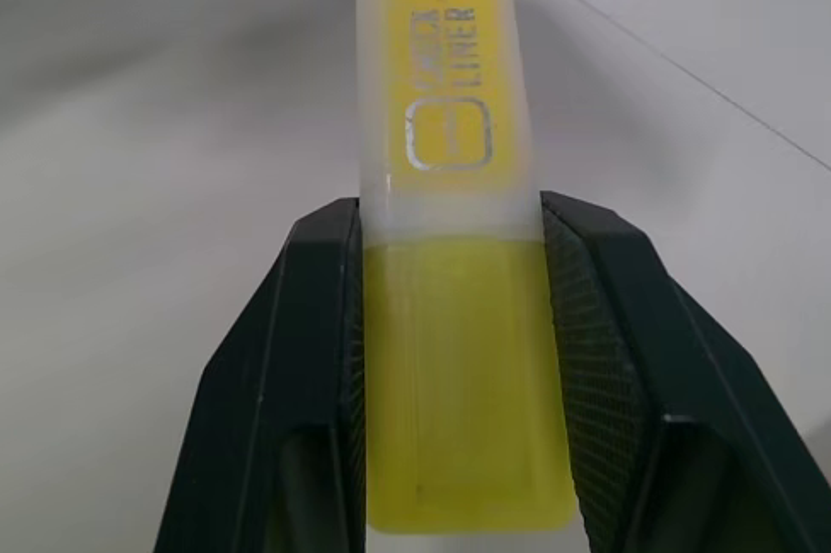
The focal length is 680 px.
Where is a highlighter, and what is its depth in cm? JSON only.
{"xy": [465, 422], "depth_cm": 7.8}
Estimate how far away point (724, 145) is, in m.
0.26
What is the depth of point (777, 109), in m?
0.29
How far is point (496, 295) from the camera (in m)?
0.08
